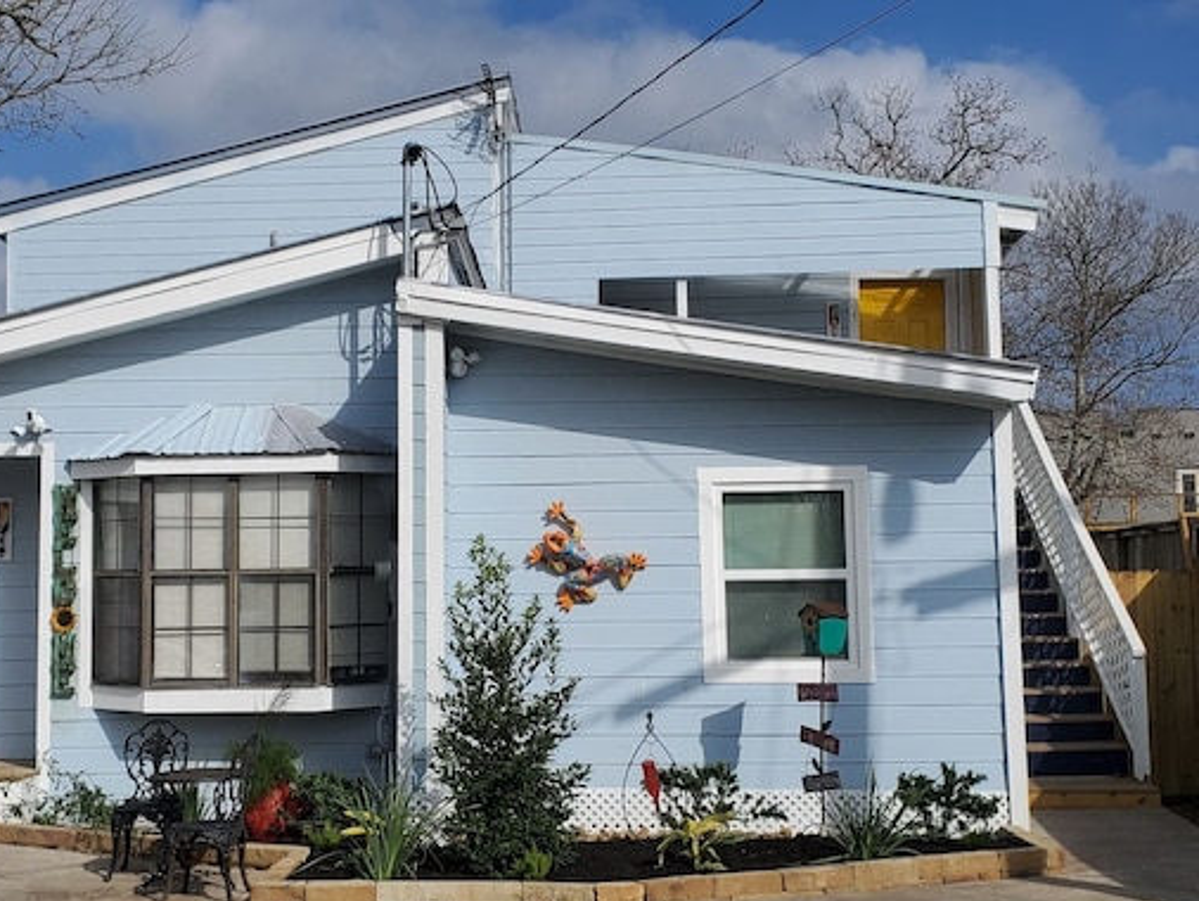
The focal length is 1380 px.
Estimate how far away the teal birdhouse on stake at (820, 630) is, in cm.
850.0
